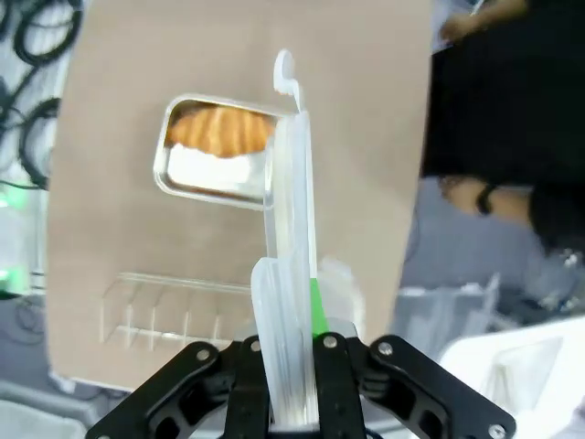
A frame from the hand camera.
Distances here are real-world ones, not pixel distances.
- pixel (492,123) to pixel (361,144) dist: 242 mm
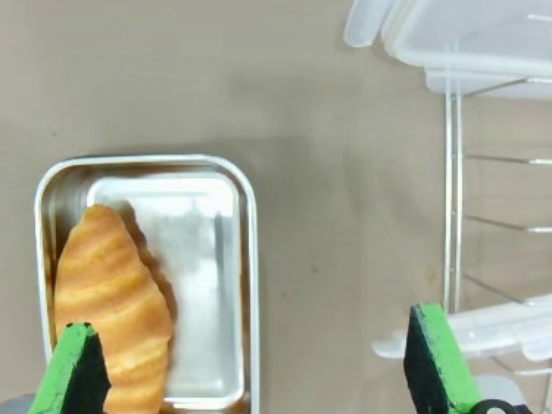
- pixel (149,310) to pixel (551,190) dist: 277 mm
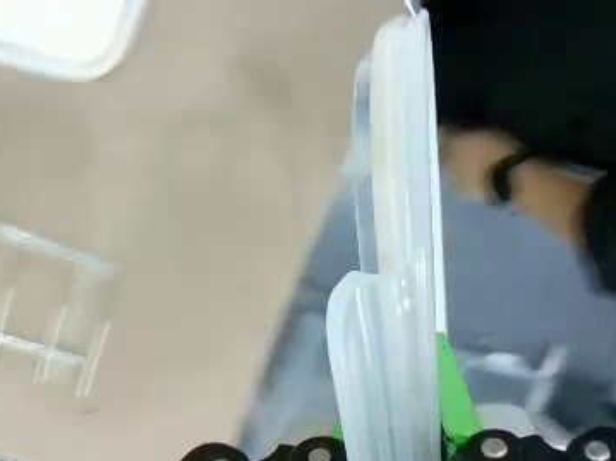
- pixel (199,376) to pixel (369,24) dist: 348 mm
